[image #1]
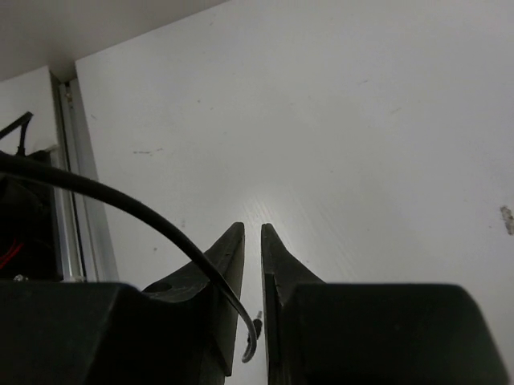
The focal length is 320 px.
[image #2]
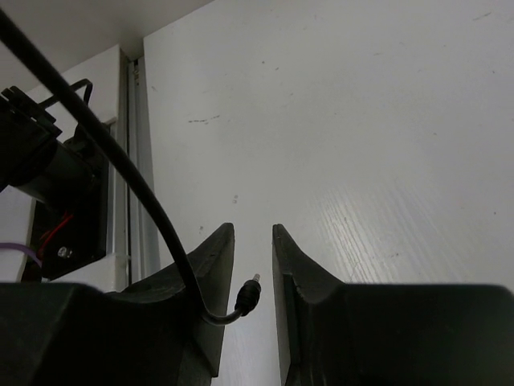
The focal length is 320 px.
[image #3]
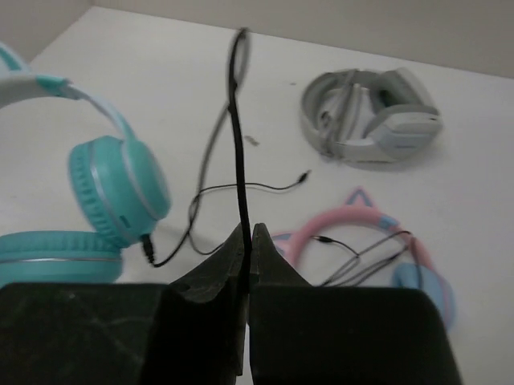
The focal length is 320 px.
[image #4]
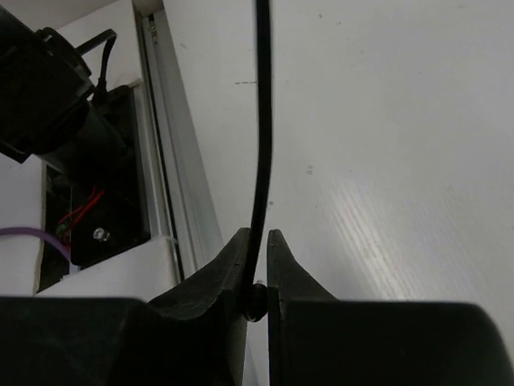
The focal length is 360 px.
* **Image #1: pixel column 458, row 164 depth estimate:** 34.5cm
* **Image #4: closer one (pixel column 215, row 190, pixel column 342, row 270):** pixel column 342, row 270
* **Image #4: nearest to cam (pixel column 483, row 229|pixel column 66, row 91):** pixel column 483, row 229
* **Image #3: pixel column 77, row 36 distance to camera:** 72.8cm
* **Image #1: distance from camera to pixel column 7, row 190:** 32.6cm
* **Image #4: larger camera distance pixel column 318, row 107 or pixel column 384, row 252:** pixel column 318, row 107
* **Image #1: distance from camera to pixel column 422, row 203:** 32.8cm
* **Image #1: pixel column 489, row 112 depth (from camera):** 37.4cm
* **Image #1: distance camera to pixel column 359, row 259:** 30.8cm
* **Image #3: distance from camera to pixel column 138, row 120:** 58.2cm
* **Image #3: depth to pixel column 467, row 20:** 55.9cm
